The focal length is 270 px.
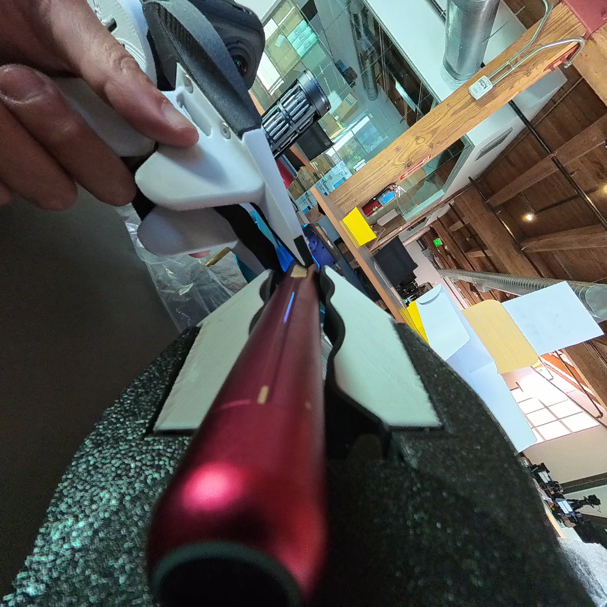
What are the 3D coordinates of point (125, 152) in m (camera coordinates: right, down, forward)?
(-0.078, -0.066, 0.114)

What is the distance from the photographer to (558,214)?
15.270 feet

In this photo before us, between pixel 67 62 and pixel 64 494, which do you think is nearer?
pixel 64 494

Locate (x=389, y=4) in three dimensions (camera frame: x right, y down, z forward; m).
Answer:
(1.151, -4.007, 3.526)

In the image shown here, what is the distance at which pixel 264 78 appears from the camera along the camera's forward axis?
429.5 cm

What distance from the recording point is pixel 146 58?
0.379ft

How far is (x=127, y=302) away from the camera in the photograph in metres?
0.16

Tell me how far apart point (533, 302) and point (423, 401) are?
1379 mm

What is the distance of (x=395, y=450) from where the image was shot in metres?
0.06

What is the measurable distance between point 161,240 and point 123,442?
0.337 feet

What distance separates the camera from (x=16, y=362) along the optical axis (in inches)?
4.21

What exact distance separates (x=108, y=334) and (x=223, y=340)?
95mm

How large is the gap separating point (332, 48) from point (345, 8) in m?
0.48

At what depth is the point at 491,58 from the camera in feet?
10.16

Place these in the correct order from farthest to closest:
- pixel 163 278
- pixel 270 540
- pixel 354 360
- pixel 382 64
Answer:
pixel 382 64 → pixel 163 278 → pixel 354 360 → pixel 270 540

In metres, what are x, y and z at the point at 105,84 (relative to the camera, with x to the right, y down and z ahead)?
(-0.069, -0.077, 0.091)

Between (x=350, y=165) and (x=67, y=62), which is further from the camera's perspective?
(x=350, y=165)

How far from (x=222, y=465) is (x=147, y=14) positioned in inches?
6.48

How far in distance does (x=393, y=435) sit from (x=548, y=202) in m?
6.54

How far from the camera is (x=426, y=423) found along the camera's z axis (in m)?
0.06

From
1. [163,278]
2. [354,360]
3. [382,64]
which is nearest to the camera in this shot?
[354,360]

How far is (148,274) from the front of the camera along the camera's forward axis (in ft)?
0.60
